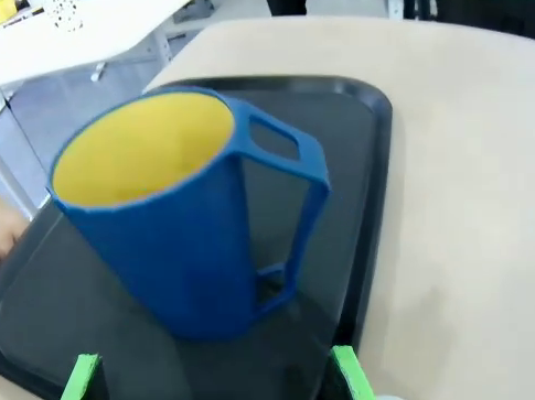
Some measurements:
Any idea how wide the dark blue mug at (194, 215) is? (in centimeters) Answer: Roughly 9.2 cm
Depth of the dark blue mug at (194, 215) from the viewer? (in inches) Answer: Roughly 5.3 in
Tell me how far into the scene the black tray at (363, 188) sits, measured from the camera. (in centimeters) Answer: Roughly 26.4 cm
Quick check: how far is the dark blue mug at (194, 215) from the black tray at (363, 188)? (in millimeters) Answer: Roughly 173 mm
